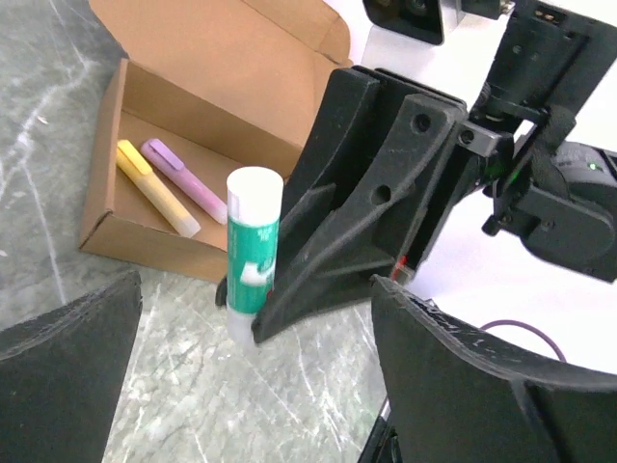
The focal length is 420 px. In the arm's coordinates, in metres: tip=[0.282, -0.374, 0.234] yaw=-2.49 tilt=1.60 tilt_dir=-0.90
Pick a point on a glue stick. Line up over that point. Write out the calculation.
Glue stick: at (254, 182)
Spot straight below the gripper: (63, 422)
Offset right in the picture ≈ -0.016 m, ignoring height (the point only appears right of the landing spot because of the viewpoint)
Offset up in the picture ≈ 0.024 m
Picture right, in the arm's axes = (cos(yaw), sin(yaw)) = (cos(-2.49), sin(-2.49)) = (-0.795, -0.606)
Picture up, in the arm's axes = (-sin(yaw), cos(yaw)) = (0.606, -0.795)
Move = offset right × picture right + offset up × picture up = -0.016 × (-0.795, -0.606) + 0.024 × (0.606, -0.795) = (0.027, -0.009) m
Goal = tip + move = (0.282, -0.374) + (0.027, -0.009) = (0.309, -0.383) m
Length of the move = √(0.027² + (-0.009)²) = 0.028 m
Already lined up (within 0.02 m)? 0.028 ≥ 0.02, so no
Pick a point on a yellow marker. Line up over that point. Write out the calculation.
Yellow marker: at (133, 164)
Spot straight below the gripper: (63, 422)
Offset right in the picture ≈ -0.018 m, ignoring height (the point only appears right of the landing spot because of the viewpoint)
Offset up in the picture ≈ 0.225 m
Picture right, in the arm's axes = (cos(yaw), sin(yaw)) = (cos(-2.49), sin(-2.49)) = (-0.795, -0.606)
Picture up, in the arm's axes = (-sin(yaw), cos(yaw)) = (0.606, -0.795)
Move = offset right × picture right + offset up × picture up = -0.018 × (-0.795, -0.606) + 0.225 × (0.606, -0.795) = (0.151, -0.168) m
Goal = tip + move = (0.282, -0.374) + (0.151, -0.168) = (0.433, -0.542) m
Length of the move = √(0.151² + (-0.168)²) = 0.226 m
Already lined up (within 0.02 m)? 0.226 ≥ 0.02, so no
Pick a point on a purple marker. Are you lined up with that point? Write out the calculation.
Purple marker: at (155, 151)
Spot straight below the gripper: (63, 422)
Offset right in the picture ≈ -0.002 m
Offset up in the picture ≈ 0.256 m
Picture right, in the arm's axes = (cos(yaw), sin(yaw)) = (cos(-2.49), sin(-2.49)) = (-0.795, -0.606)
Picture up, in the arm's axes = (-sin(yaw), cos(yaw)) = (0.606, -0.795)
Move = offset right × picture right + offset up × picture up = -0.002 × (-0.795, -0.606) + 0.256 × (0.606, -0.795) = (0.157, -0.202) m
Goal = tip + move = (0.282, -0.374) + (0.157, -0.202) = (0.439, -0.576) m
Length of the move = √(0.157² + (-0.202)²) = 0.256 m
Lined up (within 0.02 m)? 0.256 ≥ 0.02, so no
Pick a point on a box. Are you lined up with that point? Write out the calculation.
Box: at (215, 91)
Spot straight below the gripper: (63, 422)
Offset right in the picture ≈ 0.028 m
Offset up in the picture ≈ 0.340 m
Picture right, in the arm's axes = (cos(yaw), sin(yaw)) = (cos(-2.49), sin(-2.49)) = (-0.795, -0.606)
Picture up, in the arm's axes = (-sin(yaw), cos(yaw)) = (0.606, -0.795)
Move = offset right × picture right + offset up × picture up = 0.028 × (-0.795, -0.606) + 0.340 × (0.606, -0.795) = (0.184, -0.287) m
Goal = tip + move = (0.282, -0.374) + (0.184, -0.287) = (0.466, -0.661) m
Length of the move = √(0.184² + (-0.287)²) = 0.341 m
Lined up (within 0.02 m)? 0.341 ≥ 0.02, so no
